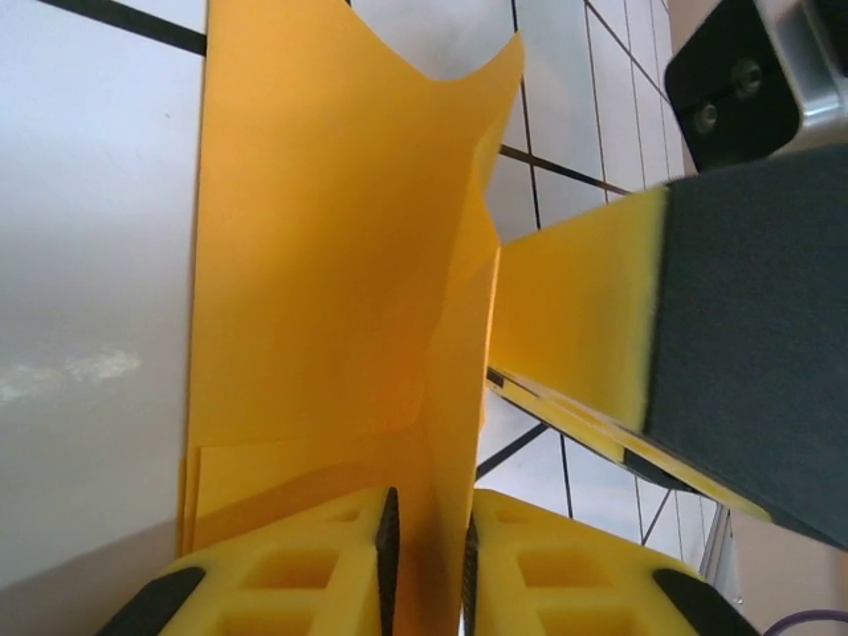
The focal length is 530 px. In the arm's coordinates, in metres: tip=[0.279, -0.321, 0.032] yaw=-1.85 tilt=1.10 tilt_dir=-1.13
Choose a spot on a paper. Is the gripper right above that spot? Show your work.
Paper: pixel (318, 265)
Where the gripper would land: (429, 512)
Gap right in the picture: about -0.007 m
Gap up in the picture: about 0.047 m
Picture right, in the arm's axes = (cos(yaw), sin(yaw)) = (cos(-1.85), sin(-1.85)) = (-0.276, -0.961)
Picture up, in the arm's axes = (-sin(yaw), cos(yaw)) = (0.961, -0.276)
Move = gap right * picture right + gap up * picture up = -0.007 * (-0.276, -0.961) + 0.047 * (0.961, -0.276) = (0.047, -0.006) m
Goal = tip + move = (0.279, -0.321) + (0.047, -0.006) = (0.326, -0.327) m
Length of the move = sqrt(0.047^2 + (-0.006)^2) = 0.047 m
Lined up (within 0.02 m)? 0.047 >= 0.02, so no
